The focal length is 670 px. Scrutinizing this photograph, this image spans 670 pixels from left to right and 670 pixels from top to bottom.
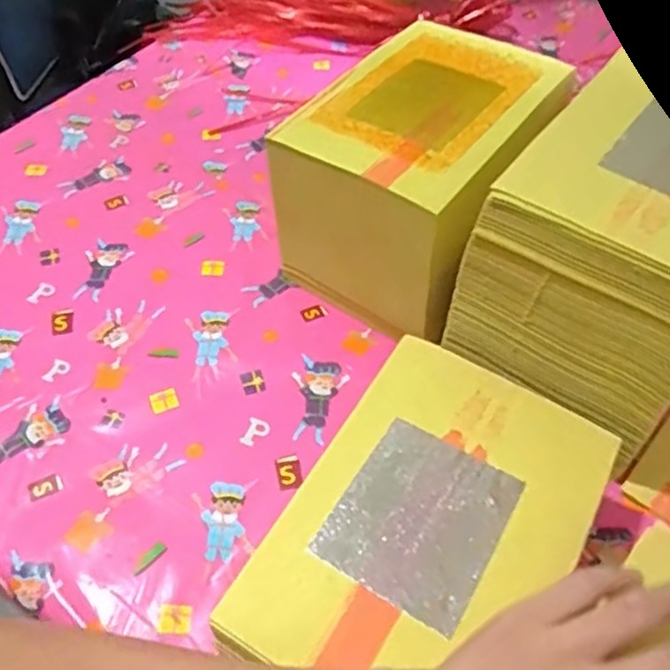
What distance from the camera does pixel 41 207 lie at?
2.210 feet

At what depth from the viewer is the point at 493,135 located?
1.651 feet

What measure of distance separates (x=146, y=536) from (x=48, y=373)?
0.169m

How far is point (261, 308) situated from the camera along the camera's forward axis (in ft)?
1.965

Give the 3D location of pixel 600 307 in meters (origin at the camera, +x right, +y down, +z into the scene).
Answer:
(0.162, -0.017, 0.412)

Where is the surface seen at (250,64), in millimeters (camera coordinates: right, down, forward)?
(-103, -331, 824)

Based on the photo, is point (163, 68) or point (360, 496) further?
point (163, 68)

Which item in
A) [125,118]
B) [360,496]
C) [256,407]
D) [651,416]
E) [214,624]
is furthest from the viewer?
[125,118]

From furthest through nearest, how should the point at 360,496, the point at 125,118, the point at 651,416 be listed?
1. the point at 125,118
2. the point at 651,416
3. the point at 360,496

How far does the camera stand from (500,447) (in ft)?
1.405

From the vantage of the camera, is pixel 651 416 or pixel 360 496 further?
pixel 651 416

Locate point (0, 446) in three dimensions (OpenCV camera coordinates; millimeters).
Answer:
(-254, 85, 511)

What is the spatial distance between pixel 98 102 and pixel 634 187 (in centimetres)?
60.3

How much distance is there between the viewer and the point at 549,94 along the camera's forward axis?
53.3 cm

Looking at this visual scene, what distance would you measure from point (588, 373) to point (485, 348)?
0.074 metres

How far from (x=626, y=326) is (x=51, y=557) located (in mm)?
408

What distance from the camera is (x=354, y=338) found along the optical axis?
0.581 meters

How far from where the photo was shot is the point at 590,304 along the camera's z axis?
0.416 metres

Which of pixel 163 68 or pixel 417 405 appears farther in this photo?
pixel 163 68

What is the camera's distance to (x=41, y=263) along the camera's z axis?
0.629 meters

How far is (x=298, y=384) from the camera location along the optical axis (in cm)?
55.0

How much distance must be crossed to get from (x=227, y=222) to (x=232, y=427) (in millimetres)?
229

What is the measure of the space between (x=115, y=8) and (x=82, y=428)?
3.227ft
